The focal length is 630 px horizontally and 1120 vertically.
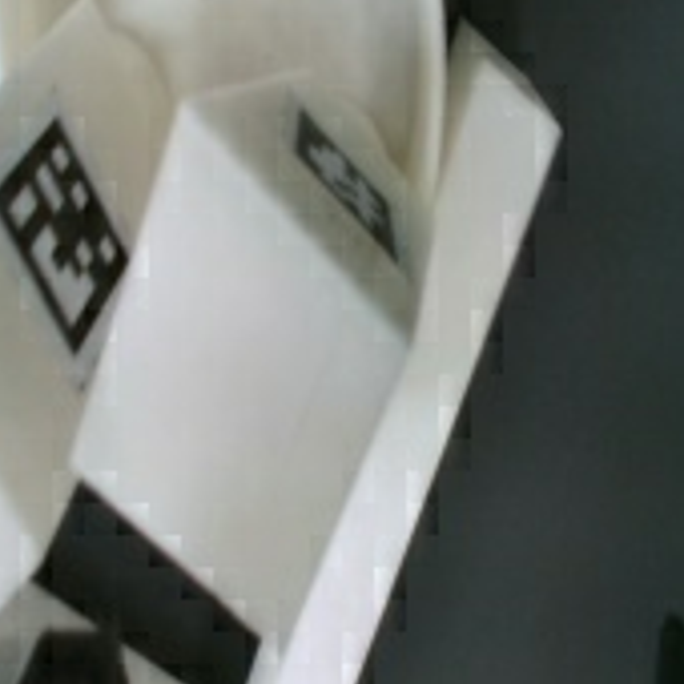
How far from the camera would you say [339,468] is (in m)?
0.09

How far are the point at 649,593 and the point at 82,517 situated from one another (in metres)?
0.18

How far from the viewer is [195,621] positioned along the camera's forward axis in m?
0.21

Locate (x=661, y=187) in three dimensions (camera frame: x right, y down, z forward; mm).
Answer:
(89, -24, 177)

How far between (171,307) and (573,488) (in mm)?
153

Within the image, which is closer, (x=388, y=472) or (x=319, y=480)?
(x=319, y=480)

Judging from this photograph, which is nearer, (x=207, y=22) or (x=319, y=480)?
(x=319, y=480)

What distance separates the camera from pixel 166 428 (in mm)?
90

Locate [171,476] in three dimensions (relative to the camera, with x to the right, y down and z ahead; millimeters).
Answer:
(-25, 11, 91)

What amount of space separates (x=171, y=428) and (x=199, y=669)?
0.14 metres

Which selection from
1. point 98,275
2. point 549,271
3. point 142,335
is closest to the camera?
point 142,335

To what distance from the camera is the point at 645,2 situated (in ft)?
0.54

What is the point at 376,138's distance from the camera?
0.16 m

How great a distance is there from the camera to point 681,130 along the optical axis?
0.17 metres

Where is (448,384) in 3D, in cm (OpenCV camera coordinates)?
(2.7, 0.6, 15.8)

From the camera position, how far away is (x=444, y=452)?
0.650ft

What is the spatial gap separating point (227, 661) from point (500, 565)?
0.309ft

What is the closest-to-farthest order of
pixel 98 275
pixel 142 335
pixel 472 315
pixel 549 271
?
1. pixel 142 335
2. pixel 98 275
3. pixel 472 315
4. pixel 549 271

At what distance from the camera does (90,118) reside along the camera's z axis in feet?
0.43

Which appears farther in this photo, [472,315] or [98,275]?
[472,315]

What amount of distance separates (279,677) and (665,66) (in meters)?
0.14

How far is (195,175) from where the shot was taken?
0.08 meters

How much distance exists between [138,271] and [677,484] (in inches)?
7.04
